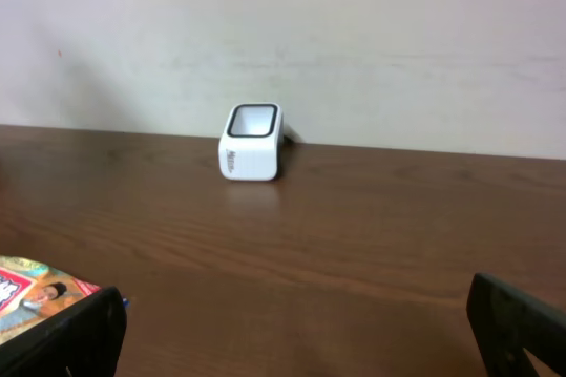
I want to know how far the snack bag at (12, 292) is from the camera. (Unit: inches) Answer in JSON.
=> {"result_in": 11.6}
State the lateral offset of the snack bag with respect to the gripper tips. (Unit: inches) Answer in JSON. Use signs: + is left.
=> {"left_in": 9.5}
